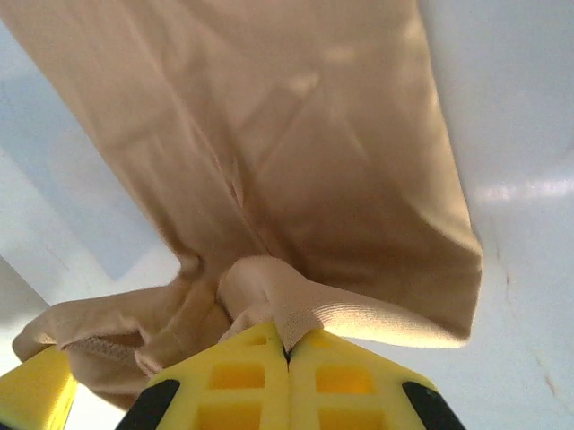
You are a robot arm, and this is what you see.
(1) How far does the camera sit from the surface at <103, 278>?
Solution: roughly 0.393 m
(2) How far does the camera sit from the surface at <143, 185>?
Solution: roughly 0.237 m
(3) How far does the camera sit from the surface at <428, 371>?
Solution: roughly 0.224 m
